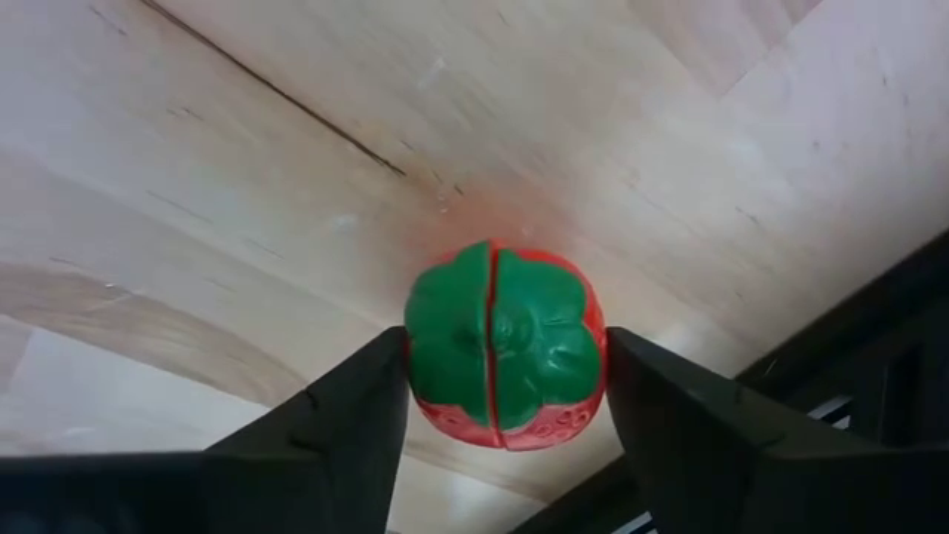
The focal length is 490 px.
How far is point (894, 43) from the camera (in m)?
0.097
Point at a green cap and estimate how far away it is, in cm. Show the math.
Position in the image: (504, 344)
Endpoints: (477, 244), (519, 426)
Size in pixels = √((519 - 477)² + (426 - 244)²) = 187 px
Physical size ≈ 3.7 cm
Distance = focal length × physical size / size in pixels = 490 × 3.7 / 187 = 9.7 cm
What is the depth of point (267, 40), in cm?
8.4
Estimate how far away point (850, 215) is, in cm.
12.2
